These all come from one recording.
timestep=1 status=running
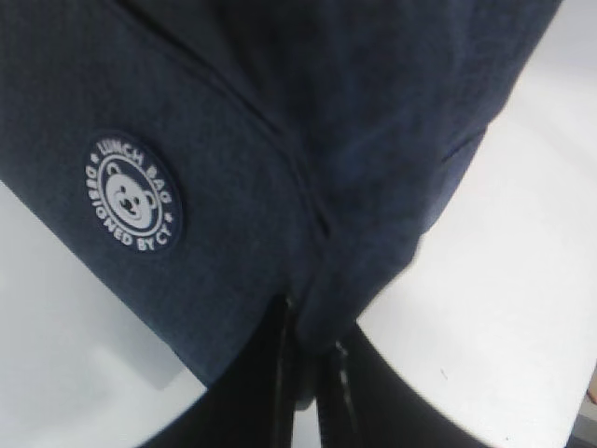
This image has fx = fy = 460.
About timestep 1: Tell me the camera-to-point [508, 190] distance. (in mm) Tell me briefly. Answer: The camera is 288 mm from point [508, 190].
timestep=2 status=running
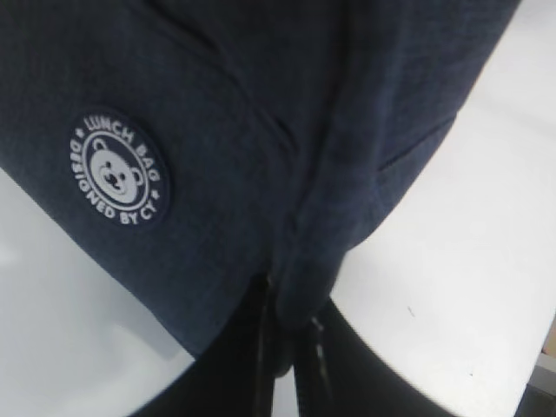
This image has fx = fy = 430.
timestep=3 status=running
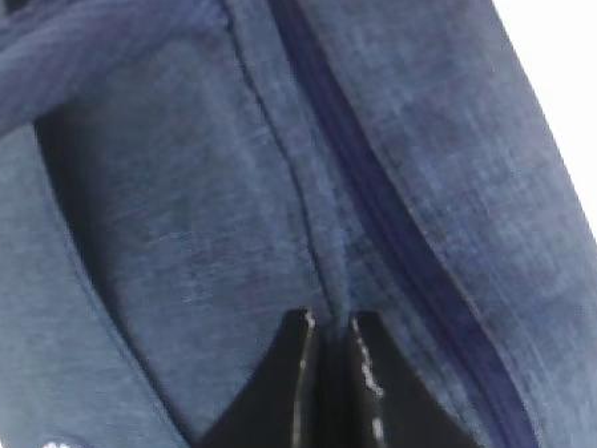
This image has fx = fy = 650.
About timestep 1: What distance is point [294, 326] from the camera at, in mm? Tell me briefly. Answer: That's 98 mm.
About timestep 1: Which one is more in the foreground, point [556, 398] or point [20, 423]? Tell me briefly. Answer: Should be point [20, 423].
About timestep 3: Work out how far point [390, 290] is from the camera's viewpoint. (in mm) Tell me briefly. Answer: About 121 mm from the camera.
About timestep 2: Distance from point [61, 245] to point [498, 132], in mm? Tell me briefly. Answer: Somewhere around 266 mm.
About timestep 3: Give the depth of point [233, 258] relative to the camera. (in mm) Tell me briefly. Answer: 131 mm from the camera.
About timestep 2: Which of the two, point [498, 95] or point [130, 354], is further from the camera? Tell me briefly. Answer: It would be point [498, 95].
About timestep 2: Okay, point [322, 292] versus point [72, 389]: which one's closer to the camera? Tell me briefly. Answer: Point [322, 292] is closer to the camera.
